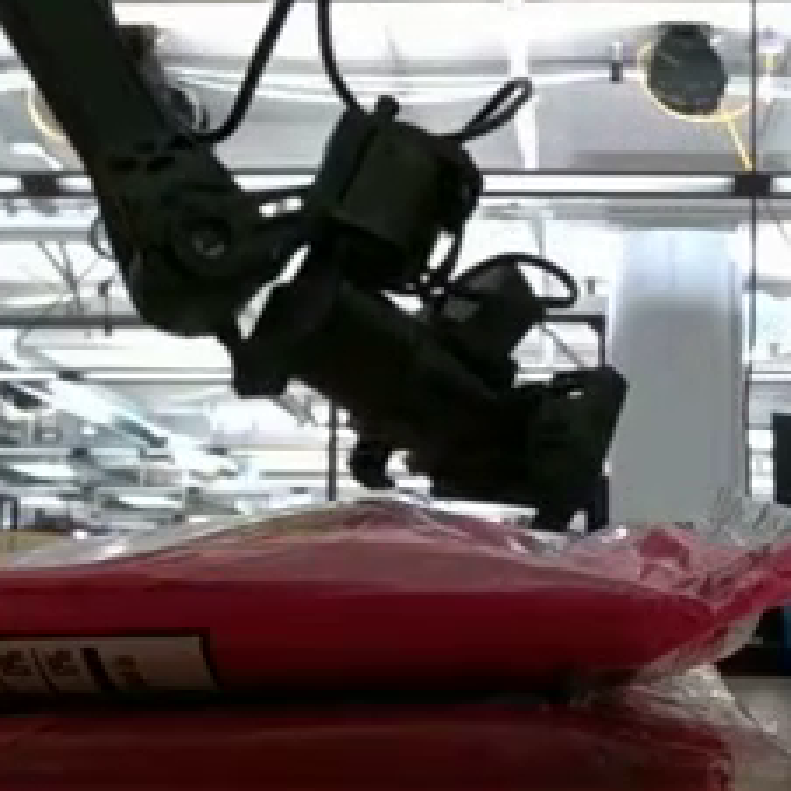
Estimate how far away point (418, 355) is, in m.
0.539
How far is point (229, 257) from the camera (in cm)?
48.3
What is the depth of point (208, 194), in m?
0.482
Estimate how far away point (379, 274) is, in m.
0.549
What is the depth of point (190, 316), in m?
0.500
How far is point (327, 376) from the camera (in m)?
0.522
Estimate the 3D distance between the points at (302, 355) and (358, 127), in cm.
11.9
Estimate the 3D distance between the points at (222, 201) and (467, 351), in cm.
13.9
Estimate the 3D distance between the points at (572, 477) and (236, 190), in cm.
19.4
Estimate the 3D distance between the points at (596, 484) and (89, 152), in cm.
26.6
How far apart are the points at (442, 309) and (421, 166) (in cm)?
8.9
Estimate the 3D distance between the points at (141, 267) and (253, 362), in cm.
6.0
